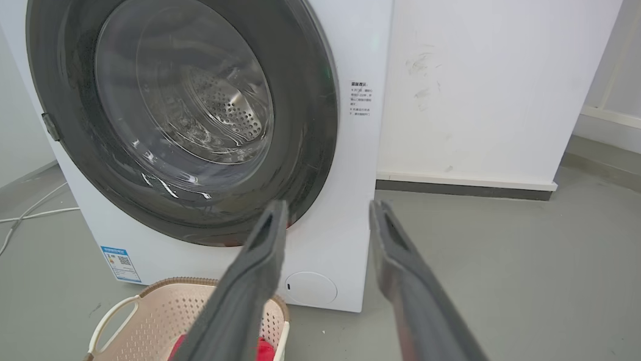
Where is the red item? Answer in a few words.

In the basket

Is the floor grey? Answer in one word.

Yes

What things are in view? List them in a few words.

Washing machine, laundry basket, red item, white panel, cable, gripper fingers

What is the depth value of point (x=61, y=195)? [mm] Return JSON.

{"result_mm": 1171}

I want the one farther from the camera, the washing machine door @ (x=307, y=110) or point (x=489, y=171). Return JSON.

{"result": "point (x=489, y=171)"}

